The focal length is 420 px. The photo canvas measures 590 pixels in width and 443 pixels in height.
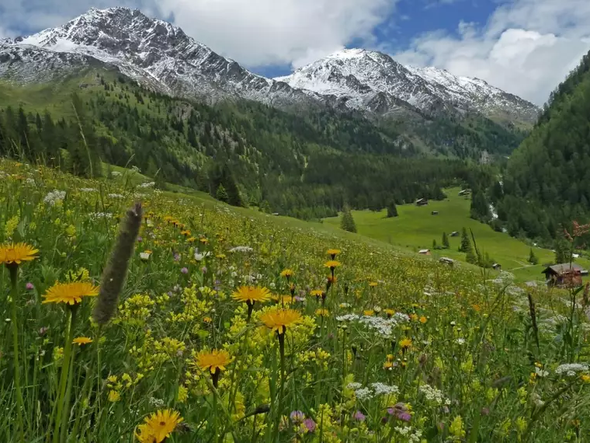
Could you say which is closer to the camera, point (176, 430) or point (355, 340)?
point (176, 430)

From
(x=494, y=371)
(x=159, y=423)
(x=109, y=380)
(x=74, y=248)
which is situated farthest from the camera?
(x=74, y=248)

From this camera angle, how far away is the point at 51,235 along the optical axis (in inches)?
185

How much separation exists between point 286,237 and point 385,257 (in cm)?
686

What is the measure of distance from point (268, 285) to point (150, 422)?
3.79m

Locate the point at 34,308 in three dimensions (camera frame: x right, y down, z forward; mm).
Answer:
(-1998, 671, 3259)

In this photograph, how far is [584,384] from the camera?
321 cm

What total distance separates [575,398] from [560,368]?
1.13 m

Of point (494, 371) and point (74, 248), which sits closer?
point (494, 371)

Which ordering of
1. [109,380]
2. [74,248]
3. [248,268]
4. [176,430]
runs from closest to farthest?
[176,430] → [109,380] → [74,248] → [248,268]

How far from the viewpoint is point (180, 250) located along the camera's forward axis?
6.33 m

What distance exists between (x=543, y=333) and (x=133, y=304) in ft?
16.9

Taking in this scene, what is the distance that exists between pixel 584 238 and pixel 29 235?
5.78m

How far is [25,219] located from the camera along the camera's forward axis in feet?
14.8

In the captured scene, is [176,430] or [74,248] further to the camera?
[74,248]

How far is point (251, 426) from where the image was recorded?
1884mm

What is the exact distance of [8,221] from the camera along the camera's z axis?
4046mm

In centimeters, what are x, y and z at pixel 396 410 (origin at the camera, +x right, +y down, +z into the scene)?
(47, 88, 198)

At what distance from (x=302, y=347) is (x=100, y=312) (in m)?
1.63

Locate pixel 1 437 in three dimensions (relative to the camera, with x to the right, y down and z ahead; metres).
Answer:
(-1.29, 0.95, 1.86)

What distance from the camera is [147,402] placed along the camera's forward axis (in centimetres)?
219

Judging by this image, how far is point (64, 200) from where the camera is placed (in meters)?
6.61

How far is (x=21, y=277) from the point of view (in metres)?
3.48
